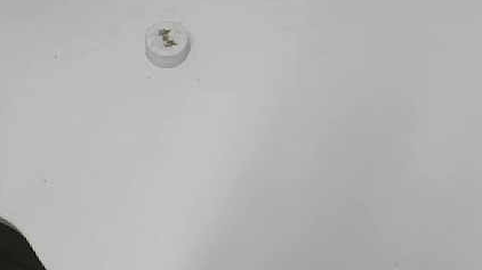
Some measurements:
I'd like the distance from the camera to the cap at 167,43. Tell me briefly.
The camera is separated from the cap at 167,43 by 371 millimeters.
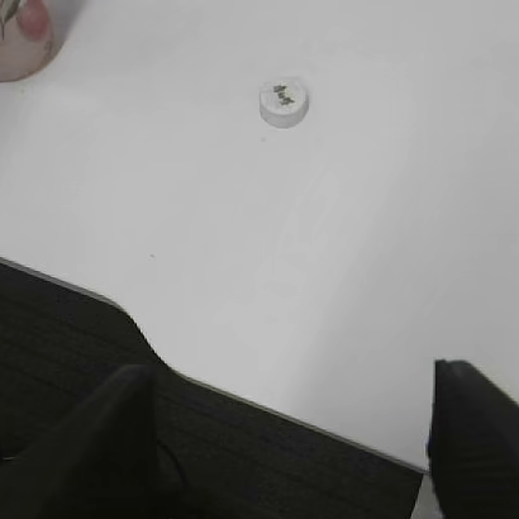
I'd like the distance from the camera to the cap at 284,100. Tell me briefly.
The camera is separated from the cap at 284,100 by 373 millimeters.
